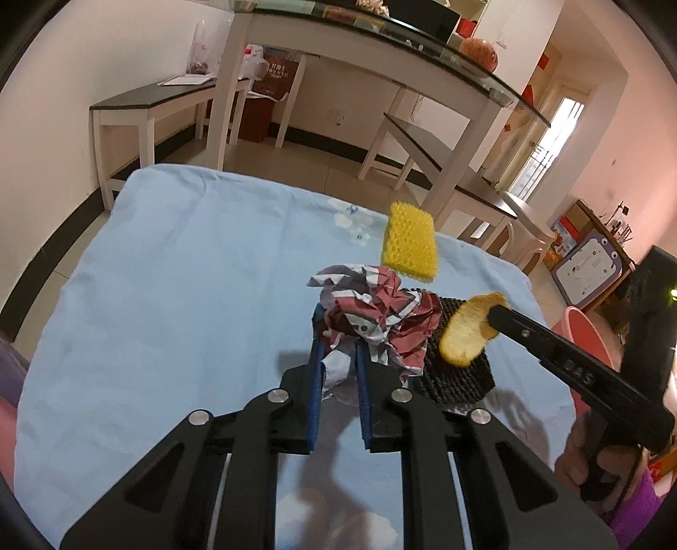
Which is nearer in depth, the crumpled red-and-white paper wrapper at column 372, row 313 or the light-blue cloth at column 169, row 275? the crumpled red-and-white paper wrapper
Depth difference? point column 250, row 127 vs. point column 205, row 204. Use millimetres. roughly 1183 millimeters
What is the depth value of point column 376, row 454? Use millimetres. roughly 133 millimeters
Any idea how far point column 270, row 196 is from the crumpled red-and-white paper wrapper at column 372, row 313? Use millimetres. roughly 178 millimeters
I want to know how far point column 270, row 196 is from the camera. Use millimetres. roughly 241 millimeters
